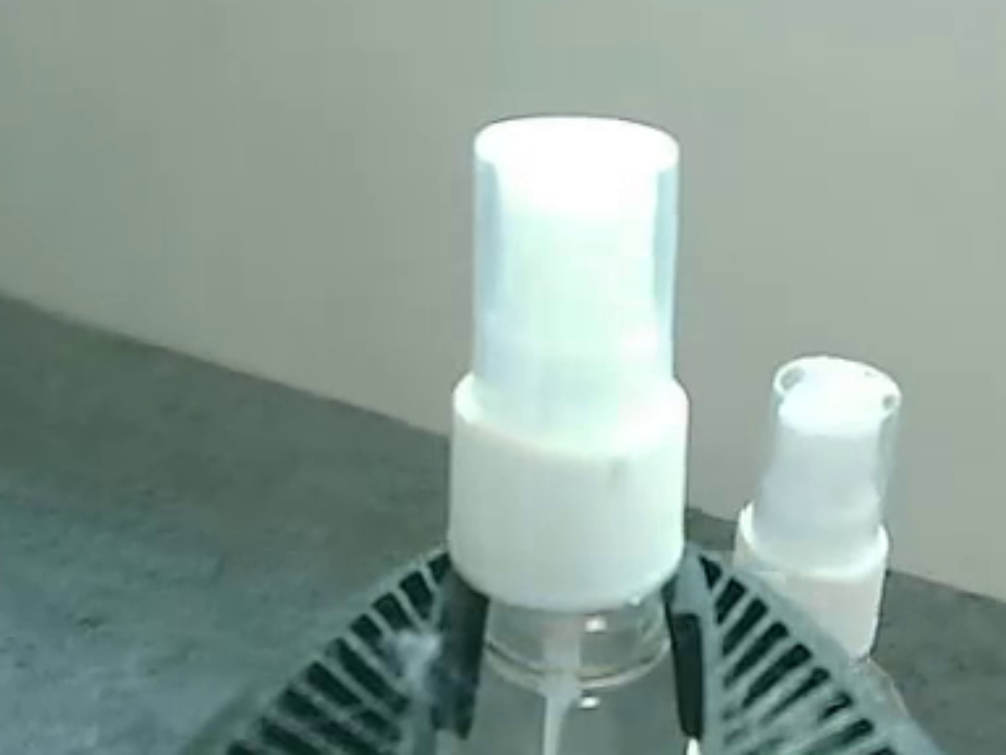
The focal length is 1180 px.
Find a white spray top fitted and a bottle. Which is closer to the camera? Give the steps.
White spray top fitted: pixel (569, 444), depth ≈ 10.5 cm
Bottle: pixel (813, 536), depth ≈ 16.0 cm
Depths: 10.5 < 16.0
Closer: white spray top fitted
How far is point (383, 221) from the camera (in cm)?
45.1
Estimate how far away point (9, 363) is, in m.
0.502
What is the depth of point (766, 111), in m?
0.365
